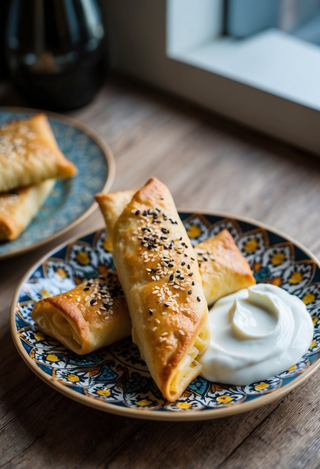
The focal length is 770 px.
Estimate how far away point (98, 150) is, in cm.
63.6
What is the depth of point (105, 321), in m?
0.46
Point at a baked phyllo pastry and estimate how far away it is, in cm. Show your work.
Pixel: (160, 287)
Edges: (141, 190), (180, 394)
Size in pixels = sqrt((180 - 141)**2 + (394 - 190)**2) = 208 px
True size ~ 12.2 cm
Depth = focal length * true size / size in pixels = 770 * 12.2 / 208 = 45.2 cm
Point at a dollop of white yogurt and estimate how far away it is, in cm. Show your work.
Pixel: (255, 335)
Edges: (200, 373), (304, 303)
Size in pixels = sqrt((304 - 200)**2 + (373 - 303)**2) = 125 px
True size ~ 7.2 cm
Depth = focal length * true size / size in pixels = 770 * 7.2 / 125 = 44.4 cm
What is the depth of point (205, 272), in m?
0.48
